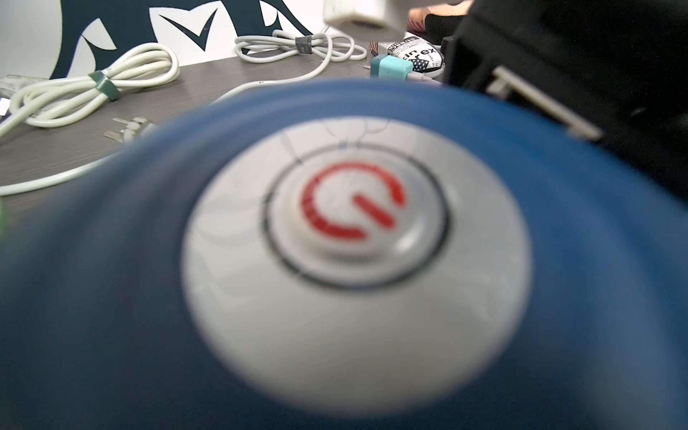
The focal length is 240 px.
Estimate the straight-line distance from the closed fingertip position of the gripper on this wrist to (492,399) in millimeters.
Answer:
52

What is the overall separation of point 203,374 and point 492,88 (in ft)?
0.34

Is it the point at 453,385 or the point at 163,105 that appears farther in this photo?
the point at 163,105

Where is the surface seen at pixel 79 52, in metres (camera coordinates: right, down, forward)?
(-0.396, -0.211, 0.350)

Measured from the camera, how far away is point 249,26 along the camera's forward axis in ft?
1.48

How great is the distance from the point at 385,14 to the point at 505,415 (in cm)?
12.7

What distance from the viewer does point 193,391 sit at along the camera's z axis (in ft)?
0.20

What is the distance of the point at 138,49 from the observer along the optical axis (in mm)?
313

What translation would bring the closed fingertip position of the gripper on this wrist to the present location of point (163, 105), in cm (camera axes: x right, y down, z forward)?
(-22.3, -16.3, 19.0)

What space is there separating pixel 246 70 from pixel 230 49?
5.04 inches

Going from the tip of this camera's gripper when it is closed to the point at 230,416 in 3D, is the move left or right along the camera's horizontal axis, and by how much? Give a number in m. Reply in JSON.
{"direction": "left", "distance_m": 0.028}

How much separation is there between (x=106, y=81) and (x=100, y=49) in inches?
5.25

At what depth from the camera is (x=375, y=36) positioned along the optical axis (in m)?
0.11

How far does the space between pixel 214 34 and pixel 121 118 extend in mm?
254

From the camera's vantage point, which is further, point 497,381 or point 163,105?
point 163,105

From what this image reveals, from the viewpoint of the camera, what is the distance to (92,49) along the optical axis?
356mm

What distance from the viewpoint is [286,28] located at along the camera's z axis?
485 mm

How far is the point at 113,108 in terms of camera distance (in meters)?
0.28

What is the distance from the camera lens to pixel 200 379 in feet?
0.20

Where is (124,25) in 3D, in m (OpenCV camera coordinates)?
(-0.341, -0.255, 0.361)

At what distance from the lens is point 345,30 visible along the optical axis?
11.0 cm

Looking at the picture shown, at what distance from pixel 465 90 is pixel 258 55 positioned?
1.475ft

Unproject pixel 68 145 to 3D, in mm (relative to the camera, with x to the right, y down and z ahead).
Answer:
(-268, -54, 228)

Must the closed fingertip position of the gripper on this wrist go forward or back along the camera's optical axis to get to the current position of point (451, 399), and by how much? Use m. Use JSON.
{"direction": "back", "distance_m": 0.040}

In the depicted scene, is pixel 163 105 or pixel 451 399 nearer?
pixel 451 399
